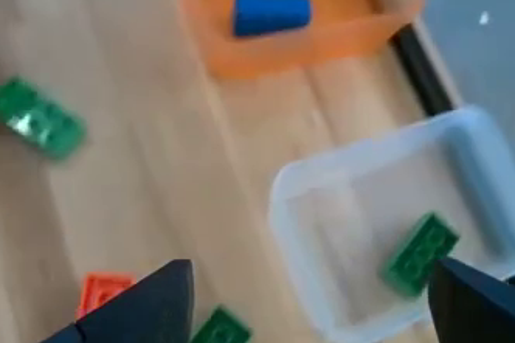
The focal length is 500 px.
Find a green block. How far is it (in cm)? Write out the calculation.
Position in the image: (48, 126)
Opposite edges: (23, 135), (49, 99)
Span in the image = sqrt((49 - 23)^2 + (135 - 99)^2) = 44 px
Real span ≈ 3.2 cm
Depth = focal length * real span / span in the image = 500 * 3.2 / 44 = 36.4 cm
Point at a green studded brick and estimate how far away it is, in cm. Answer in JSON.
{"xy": [432, 239], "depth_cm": 39.5}
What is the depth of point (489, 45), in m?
1.655
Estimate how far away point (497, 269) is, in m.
0.413
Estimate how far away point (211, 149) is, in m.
0.400
